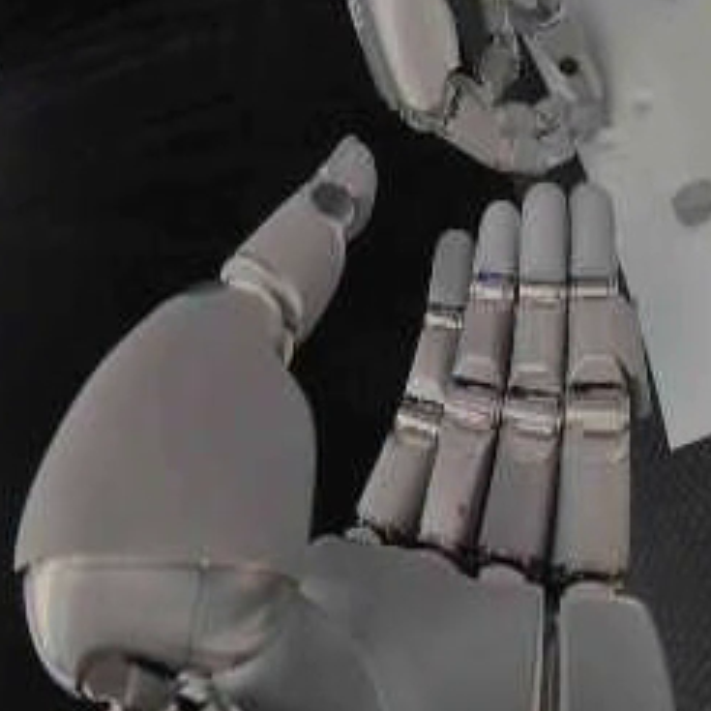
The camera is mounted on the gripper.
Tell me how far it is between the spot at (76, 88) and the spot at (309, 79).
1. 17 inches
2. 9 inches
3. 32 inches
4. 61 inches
3
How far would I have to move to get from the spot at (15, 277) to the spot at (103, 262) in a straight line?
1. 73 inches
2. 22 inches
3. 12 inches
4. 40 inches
3
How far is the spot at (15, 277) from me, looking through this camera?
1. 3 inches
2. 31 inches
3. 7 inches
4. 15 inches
2
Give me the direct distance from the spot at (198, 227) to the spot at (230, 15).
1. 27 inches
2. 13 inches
1
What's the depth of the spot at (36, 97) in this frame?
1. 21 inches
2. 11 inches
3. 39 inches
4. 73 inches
3
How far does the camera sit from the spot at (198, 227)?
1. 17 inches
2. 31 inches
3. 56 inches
2
